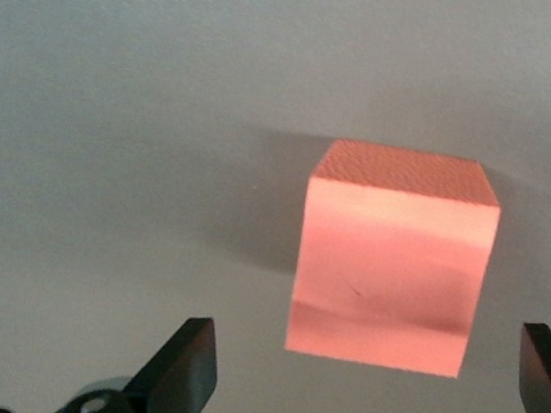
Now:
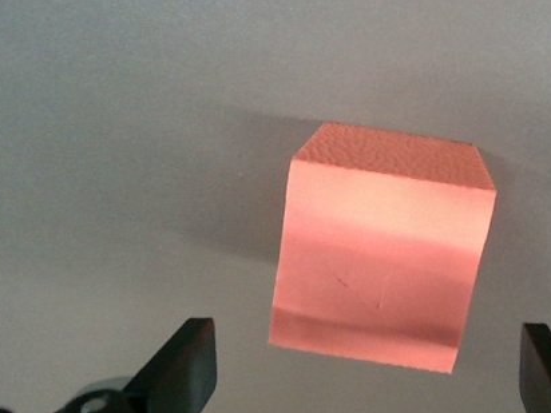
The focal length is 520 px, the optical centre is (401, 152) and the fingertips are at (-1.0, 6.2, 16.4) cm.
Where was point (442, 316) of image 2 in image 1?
[449, 324]
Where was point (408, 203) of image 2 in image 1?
[418, 218]
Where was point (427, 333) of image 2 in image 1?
[435, 340]
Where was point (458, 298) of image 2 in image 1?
[464, 307]
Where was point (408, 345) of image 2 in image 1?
[417, 351]
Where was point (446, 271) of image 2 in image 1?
[452, 282]
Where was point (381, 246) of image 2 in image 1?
[392, 258]
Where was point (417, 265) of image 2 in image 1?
[426, 276]
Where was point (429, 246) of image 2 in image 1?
[438, 259]
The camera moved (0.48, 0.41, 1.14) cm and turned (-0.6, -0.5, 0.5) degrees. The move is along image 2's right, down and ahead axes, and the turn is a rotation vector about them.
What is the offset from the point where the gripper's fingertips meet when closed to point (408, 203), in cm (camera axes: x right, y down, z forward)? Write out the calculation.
Same point in image 1: (418, 218)
Lens distortion: small
Corrected for the turn = (418, 218) rotated by (0.6, 0.5, -0.5) degrees = (423, 212)
Parallax in x = 423 - 408 = 15 px
Pixels from centre = 423 - 401 = 22 px
Depth = (focal length * move right - pixels from centre * move ahead) / parallax = (520 * 0.48 - 22 * 1.14) / 15 = (249.6 - 25.08) / 15 = 224.52 / 15 = 15.0 cm
Right of the camera = (x - centre x) * depth / focal length = (408 - 401) * 15.0 / 520 = 0.2 cm
Down from the camera = (y - centre y) * depth / focal length = (203 - 152) * 15.0 / 520 = 1.5 cm
From the fingertips = (right, down, depth) - fingertips = (0.2, 1.5, 15.0) - (-1.0, 6.2, 16.4) = (1.2, -4.7, -1.4) cm
Between the fingers? no
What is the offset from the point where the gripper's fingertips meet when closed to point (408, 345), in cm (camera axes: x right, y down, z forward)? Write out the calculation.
Same point in image 1: (417, 351)
Lens distortion: small
Corrected for the turn = (417, 351) rotated by (0.6, 0.5, -0.5) degrees = (423, 345)
Parallax in x = 423 - 408 = 15 px
Pixels from centre = 423 - 401 = 22 px
Depth = (focal length * move right - pixels from centre * move ahead) / parallax = (520 * 0.48 - 22 * 1.14) / 15 = (249.6 - 25.08) / 15 = 224.52 / 15 = 15.0 cm
Right of the camera = (x - centre x) * depth / focal length = (408 - 401) * 15.0 / 520 = 0.2 cm
Down from the camera = (y - centre y) * depth / focal length = (345 - 152) * 15.0 / 520 = 5.6 cm
From the fingertips = (right, down, depth) - fingertips = (0.2, 5.6, 15.0) - (-1.0, 6.2, 16.4) = (1.2, -0.6, -1.4) cm
Between the fingers? yes
